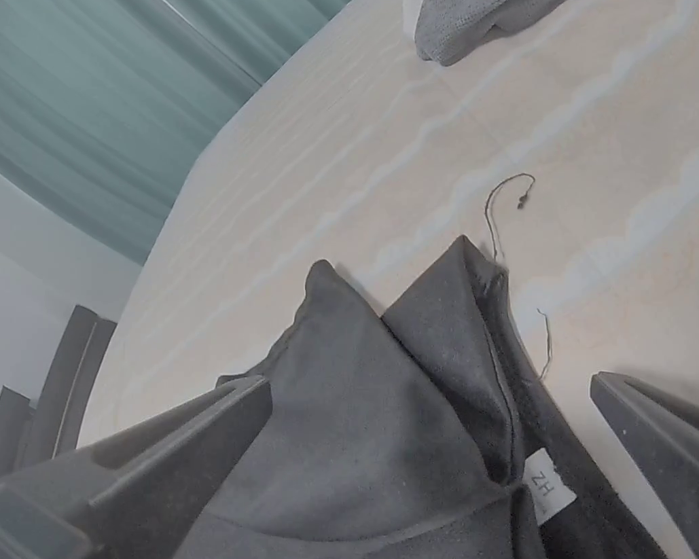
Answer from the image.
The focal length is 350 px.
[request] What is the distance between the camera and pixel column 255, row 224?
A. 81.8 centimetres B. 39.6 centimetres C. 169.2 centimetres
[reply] B
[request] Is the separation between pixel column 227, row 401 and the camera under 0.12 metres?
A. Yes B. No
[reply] A
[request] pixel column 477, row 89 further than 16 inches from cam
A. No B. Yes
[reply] A
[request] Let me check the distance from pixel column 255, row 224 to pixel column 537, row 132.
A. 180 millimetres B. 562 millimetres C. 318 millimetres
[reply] C
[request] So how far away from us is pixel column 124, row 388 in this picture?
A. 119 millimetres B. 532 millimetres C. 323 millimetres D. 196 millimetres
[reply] B
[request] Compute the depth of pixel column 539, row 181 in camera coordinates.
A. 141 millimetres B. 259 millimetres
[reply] A
